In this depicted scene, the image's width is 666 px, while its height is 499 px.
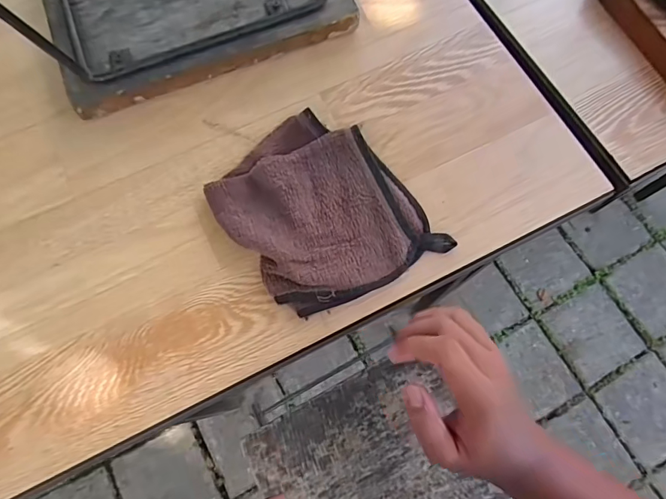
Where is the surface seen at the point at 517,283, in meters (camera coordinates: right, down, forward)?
(0.488, 0.091, 1.184)

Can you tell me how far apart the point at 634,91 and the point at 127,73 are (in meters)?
0.512

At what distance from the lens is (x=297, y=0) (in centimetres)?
45.6

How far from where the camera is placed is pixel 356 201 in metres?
0.407

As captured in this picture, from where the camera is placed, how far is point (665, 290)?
1205mm

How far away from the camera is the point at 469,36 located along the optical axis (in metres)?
0.477

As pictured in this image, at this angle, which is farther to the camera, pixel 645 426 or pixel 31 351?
pixel 645 426

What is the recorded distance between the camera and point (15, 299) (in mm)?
392

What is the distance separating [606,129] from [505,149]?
0.110 meters

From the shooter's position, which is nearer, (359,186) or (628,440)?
(359,186)

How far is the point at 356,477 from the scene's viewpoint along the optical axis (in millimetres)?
588

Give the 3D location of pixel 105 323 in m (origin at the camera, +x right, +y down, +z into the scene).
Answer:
(-0.196, 0.064, 0.385)

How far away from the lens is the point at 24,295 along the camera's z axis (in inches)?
15.51

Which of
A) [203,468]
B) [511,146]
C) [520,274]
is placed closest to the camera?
[511,146]

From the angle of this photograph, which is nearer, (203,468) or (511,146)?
(511,146)

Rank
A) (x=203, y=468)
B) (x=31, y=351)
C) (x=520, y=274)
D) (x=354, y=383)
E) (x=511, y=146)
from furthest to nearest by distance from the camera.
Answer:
(x=520, y=274) → (x=203, y=468) → (x=354, y=383) → (x=511, y=146) → (x=31, y=351)

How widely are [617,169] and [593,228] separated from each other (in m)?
0.938

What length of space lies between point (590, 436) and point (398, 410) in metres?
0.740

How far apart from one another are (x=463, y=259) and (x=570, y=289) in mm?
951

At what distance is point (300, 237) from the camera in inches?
15.27

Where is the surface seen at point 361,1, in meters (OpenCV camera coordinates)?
(0.032, -0.276, 0.497)

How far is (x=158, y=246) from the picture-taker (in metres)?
0.407

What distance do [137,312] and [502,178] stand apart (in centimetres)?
36.0
